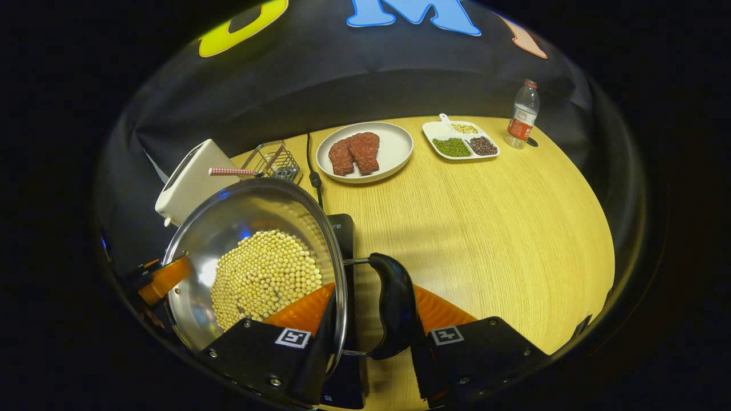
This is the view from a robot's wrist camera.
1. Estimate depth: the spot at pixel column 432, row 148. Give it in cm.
Looks like 36.8 centimetres.
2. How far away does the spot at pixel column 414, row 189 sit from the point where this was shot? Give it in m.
Maybe 0.312 metres.
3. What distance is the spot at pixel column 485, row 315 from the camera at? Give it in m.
About 0.165 metres.
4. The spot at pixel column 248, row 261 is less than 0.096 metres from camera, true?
No
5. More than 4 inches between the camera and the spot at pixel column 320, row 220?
Yes
